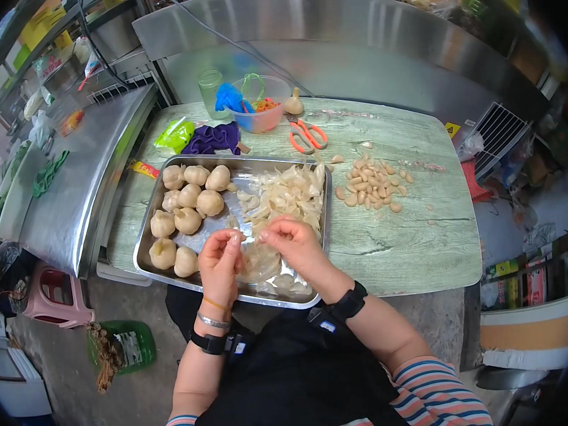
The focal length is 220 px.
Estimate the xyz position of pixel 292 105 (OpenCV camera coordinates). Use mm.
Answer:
(25, -280, 522)

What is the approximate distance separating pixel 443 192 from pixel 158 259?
69.8 cm

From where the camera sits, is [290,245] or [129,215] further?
[129,215]

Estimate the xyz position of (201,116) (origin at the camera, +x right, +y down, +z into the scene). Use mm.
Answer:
(-245, -291, 573)

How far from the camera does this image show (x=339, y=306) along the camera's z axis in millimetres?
306

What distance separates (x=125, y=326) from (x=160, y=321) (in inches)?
7.43

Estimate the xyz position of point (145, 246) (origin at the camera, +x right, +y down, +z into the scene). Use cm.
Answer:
(-29.7, 7.2, 39.6)

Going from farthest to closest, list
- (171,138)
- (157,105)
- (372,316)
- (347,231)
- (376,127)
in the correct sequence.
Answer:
(157,105) > (376,127) > (171,138) > (347,231) > (372,316)

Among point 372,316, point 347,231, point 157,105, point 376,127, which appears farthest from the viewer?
point 157,105

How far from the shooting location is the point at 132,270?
1.346 ft

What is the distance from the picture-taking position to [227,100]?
463mm

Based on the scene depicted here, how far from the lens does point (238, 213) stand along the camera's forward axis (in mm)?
451

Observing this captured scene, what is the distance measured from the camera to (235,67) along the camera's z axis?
525 mm

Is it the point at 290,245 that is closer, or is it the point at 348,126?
the point at 290,245

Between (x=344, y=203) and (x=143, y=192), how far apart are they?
50.1 centimetres

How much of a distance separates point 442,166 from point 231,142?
0.584m

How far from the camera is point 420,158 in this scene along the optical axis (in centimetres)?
50.4

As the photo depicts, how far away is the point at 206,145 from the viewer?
488mm

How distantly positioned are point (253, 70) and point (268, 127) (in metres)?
0.203

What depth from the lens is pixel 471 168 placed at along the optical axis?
70.7cm

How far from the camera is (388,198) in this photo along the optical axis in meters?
0.453

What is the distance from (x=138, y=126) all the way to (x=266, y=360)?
67.2cm
